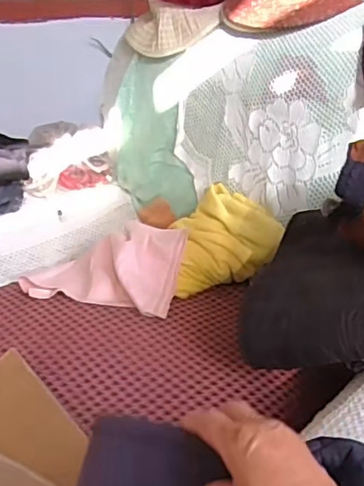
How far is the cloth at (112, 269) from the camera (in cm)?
98.4
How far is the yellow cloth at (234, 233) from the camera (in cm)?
102.6
